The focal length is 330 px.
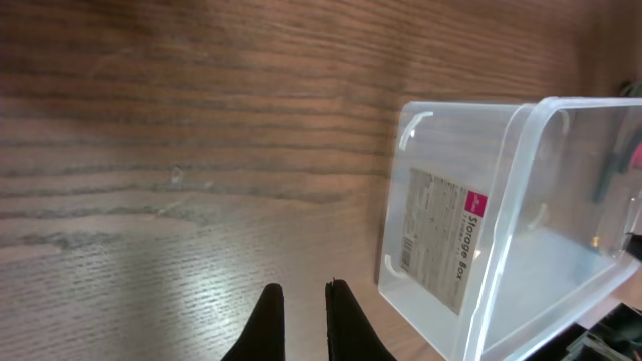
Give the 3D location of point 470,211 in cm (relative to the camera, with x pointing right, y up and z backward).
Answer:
(8.0, -1.6, -17.5)

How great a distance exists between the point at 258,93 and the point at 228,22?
1.46 inches

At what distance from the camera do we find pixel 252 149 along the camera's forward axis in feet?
0.605

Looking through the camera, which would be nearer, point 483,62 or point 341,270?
point 341,270

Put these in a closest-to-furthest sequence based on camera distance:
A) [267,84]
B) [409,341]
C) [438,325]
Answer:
[267,84]
[438,325]
[409,341]

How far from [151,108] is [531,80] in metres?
0.340

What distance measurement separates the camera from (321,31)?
0.612ft

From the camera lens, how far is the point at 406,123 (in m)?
0.233

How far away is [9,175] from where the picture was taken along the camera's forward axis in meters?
0.131

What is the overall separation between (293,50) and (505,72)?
8.50 inches

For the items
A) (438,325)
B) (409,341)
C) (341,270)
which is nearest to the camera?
(438,325)

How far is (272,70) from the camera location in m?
0.178

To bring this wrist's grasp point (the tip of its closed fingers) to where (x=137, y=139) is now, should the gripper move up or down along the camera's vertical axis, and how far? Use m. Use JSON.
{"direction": "up", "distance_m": 0.053}

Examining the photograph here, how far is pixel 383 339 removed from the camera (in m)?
0.311

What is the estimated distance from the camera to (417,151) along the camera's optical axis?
8.51 inches

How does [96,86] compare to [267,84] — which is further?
[267,84]

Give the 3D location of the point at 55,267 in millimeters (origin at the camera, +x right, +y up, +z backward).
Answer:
(-124, -40, -149)

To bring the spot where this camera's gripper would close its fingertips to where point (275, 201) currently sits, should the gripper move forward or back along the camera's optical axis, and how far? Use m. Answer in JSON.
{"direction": "forward", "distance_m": 0.107}

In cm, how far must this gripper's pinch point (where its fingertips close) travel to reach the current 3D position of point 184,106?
11.6

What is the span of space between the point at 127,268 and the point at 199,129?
8.0cm

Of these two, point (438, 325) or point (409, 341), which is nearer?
point (438, 325)

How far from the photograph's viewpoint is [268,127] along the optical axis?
18.6 centimetres

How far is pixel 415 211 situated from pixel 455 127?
59 millimetres

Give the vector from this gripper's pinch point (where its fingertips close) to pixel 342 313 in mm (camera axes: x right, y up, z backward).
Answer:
(5, 5, 25)

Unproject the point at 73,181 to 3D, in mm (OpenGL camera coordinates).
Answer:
(-111, 0, -143)

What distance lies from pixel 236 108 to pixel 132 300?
0.381 ft

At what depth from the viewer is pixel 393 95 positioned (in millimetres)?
230
